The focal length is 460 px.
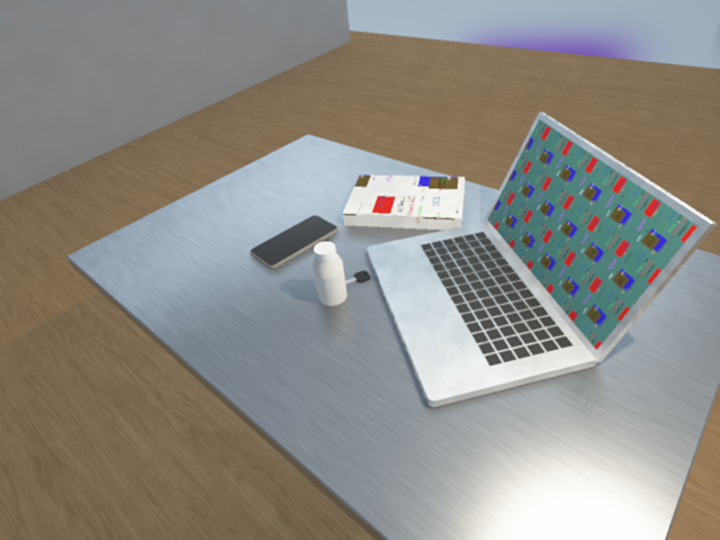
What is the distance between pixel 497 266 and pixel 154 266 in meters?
0.582

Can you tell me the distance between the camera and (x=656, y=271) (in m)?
0.492

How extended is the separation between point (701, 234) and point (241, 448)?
1482 millimetres

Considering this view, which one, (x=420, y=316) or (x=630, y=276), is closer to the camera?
(x=630, y=276)

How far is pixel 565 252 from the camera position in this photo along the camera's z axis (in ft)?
2.016

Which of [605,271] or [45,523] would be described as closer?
[605,271]

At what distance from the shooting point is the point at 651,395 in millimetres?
522

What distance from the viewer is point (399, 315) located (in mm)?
639

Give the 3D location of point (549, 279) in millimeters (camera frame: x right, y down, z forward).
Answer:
(264, 13, 636)

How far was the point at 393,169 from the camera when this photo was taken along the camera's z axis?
100.2cm

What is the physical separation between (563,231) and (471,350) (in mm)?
209

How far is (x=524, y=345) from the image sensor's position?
578mm

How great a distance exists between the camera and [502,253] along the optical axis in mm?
724

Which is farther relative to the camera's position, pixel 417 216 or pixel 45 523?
pixel 45 523

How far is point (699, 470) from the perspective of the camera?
1.368m

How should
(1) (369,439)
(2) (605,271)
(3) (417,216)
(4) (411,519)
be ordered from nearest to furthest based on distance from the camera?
(4) (411,519), (1) (369,439), (2) (605,271), (3) (417,216)

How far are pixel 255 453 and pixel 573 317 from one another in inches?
49.87

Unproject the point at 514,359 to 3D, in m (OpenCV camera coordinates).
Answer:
(0.190, 0.110, 0.562)

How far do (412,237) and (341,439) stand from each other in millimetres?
377

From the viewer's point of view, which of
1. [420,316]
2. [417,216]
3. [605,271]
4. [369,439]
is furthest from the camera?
[417,216]

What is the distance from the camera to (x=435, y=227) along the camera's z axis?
0.809m

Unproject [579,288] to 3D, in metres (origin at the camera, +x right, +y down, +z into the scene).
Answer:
(0.282, 0.024, 0.585)

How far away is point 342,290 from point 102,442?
1425mm
